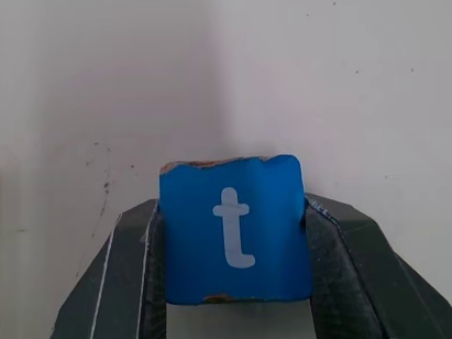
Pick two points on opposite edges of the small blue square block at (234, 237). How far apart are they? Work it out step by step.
Physical size: about 2.9 cm
Opposite edges: (230, 161), (239, 299)
Size in the image = sqrt((239 - 230)^2 + (299 - 161)^2) = 138 px
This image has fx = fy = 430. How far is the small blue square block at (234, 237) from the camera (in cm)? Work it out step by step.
Depth = focal length * physical size / size in the image = 430 * 2.9 / 138 = 9.0 cm
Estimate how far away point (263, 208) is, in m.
0.091
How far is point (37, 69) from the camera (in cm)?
12.3
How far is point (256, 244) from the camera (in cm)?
8.9
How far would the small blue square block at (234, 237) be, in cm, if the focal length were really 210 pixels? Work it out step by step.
Depth = focal length * physical size / size in the image = 210 * 2.9 / 138 = 4.4 cm
